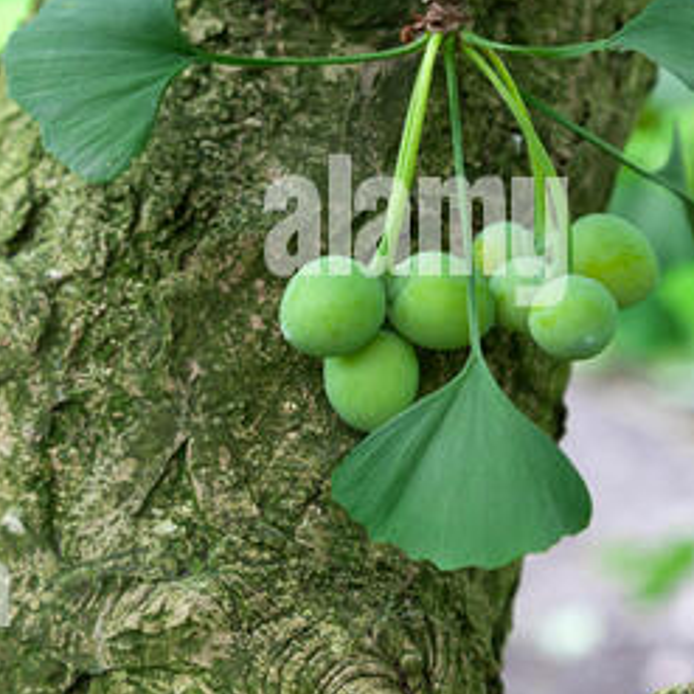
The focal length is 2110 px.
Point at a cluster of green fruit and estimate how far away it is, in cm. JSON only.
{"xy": [442, 307], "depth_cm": 44.7}
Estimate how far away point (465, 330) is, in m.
0.45
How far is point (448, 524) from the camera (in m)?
0.43
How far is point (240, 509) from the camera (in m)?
0.49
